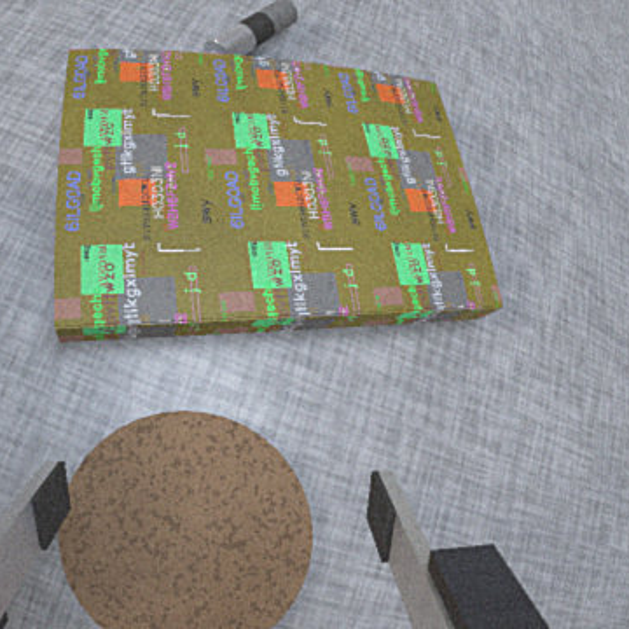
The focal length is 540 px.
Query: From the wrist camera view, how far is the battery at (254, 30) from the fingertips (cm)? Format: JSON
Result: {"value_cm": 24.2}
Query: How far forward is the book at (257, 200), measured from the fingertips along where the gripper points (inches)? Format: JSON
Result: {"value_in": 4.2}
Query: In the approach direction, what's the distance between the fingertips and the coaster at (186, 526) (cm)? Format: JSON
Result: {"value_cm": 4.9}
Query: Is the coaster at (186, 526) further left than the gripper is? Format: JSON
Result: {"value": true}
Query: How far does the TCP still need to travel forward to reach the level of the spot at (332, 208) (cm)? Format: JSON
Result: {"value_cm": 11.5}
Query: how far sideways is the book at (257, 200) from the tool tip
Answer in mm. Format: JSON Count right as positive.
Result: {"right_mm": 12}
